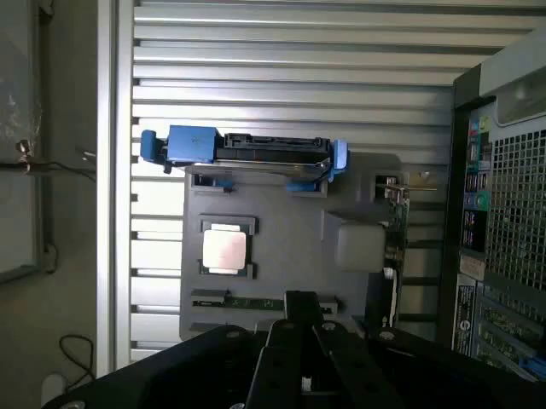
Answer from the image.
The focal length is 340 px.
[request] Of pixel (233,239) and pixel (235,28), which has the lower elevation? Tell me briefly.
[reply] Of pixel (233,239) and pixel (235,28), pixel (235,28) is lower.
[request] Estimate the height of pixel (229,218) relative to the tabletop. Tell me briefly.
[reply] Pixel (229,218) is 2.1 centimetres above the tabletop.
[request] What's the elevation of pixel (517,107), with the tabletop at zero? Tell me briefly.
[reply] Relative to the tabletop, the height of pixel (517,107) is 8.5 centimetres.
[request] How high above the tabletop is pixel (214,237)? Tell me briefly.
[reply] Measured up from the tabletop, pixel (214,237) is at 2.4 centimetres.
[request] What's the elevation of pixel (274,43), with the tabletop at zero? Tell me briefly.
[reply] Pixel (274,43) is 0.0 centimetres above the tabletop.
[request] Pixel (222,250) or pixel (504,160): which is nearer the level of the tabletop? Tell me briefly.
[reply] The one that's lower is pixel (222,250).
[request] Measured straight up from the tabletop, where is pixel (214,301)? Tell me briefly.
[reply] Relative to the tabletop, the height of pixel (214,301) is 3.0 centimetres.
